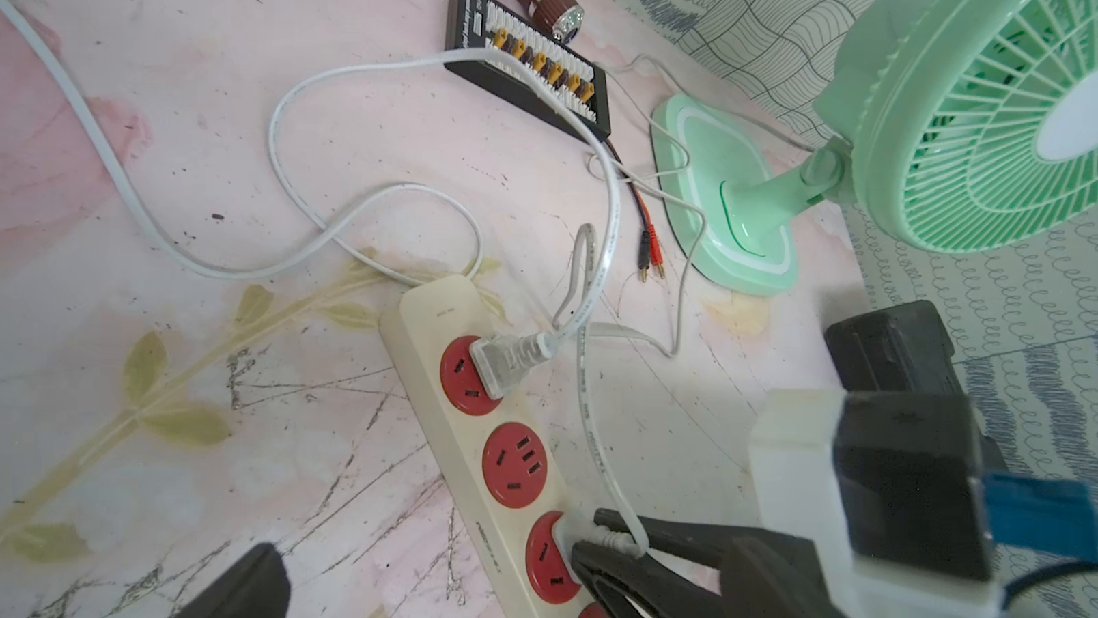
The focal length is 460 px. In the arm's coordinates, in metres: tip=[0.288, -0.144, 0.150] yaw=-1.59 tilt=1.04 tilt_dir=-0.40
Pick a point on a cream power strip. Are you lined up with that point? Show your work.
Cream power strip: pixel (508, 486)
Spot straight below the gripper: (342, 558)
Offset right in the image ~ 0.064 m
Offset up in the image ~ 0.028 m
Image right, in the arm's axes = (cos(yaw), sin(yaw)) = (cos(-1.59), sin(-1.59)) = (-0.019, -1.000)
Image up, in the arm's axes = (-sin(yaw), cos(yaw)) = (1.000, -0.019)
Move = offset right * image right + offset up * image up = 0.064 * (-0.019, -1.000) + 0.028 * (1.000, -0.019) = (0.027, -0.065) m
Goal = tip + move = (0.288, -0.144) + (0.027, -0.065) = (0.315, -0.209) m
Length of the move = sqrt(0.027**2 + (-0.065)**2) = 0.070 m
Lined up (within 0.02 m)? 0.070 >= 0.02, so no
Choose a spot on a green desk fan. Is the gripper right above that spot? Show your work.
Green desk fan: pixel (995, 100)
Spot straight below the gripper: (342, 558)
Offset right in the image ~ 0.277 m
Offset up in the image ~ 0.215 m
Image right, in the arm's axes = (cos(yaw), sin(yaw)) = (cos(-1.59), sin(-1.59)) = (-0.019, -1.000)
Image up, in the arm's axes = (-sin(yaw), cos(yaw)) = (1.000, -0.019)
Move = offset right * image right + offset up * image up = 0.277 * (-0.019, -1.000) + 0.215 * (1.000, -0.019) = (0.210, -0.281) m
Goal = tip + move = (0.288, -0.144) + (0.210, -0.281) = (0.498, -0.425) m
Length of the move = sqrt(0.210**2 + (-0.281)**2) = 0.351 m
Lined up (within 0.02 m)? 0.351 >= 0.02, so no
